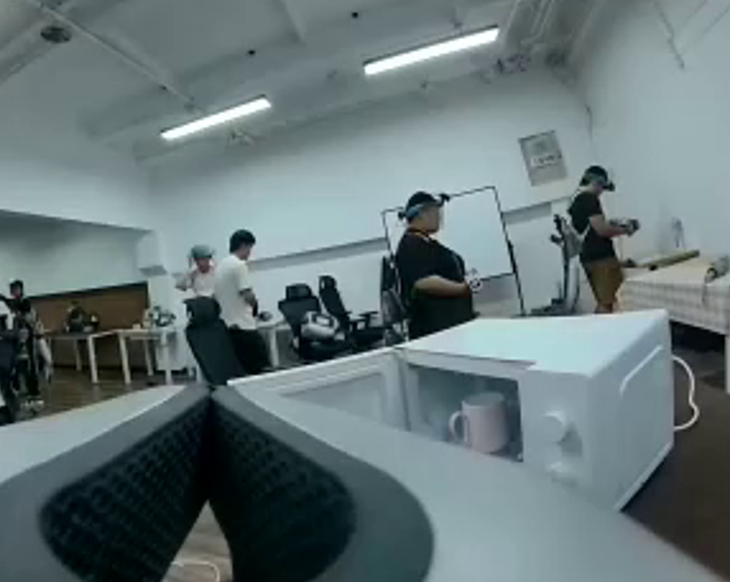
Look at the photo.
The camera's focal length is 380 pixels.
[request] How much distance separates the camera from the spot at pixel [113, 315]?
(A) 3.0 m
(B) 1.2 m
(C) 4.9 m
(D) 1.9 m
[reply] C
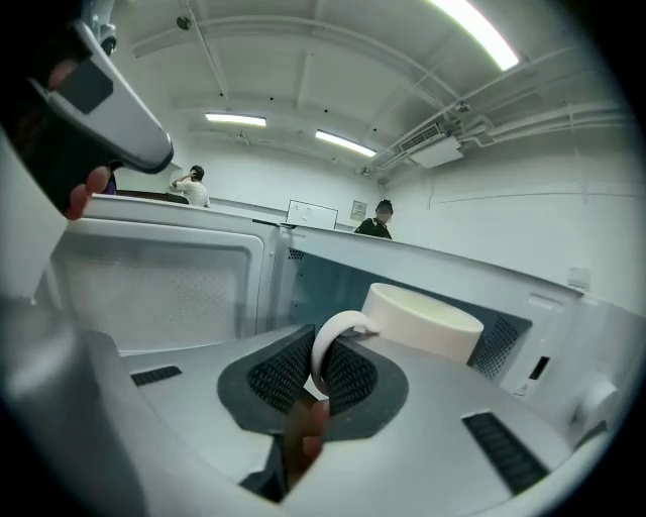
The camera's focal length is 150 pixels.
[request] How much distance separates the camera from the spot at pixel [421, 183]?
(A) 1.9 m
(B) 4.5 m
(C) 6.9 m
(D) 2.9 m
[reply] D
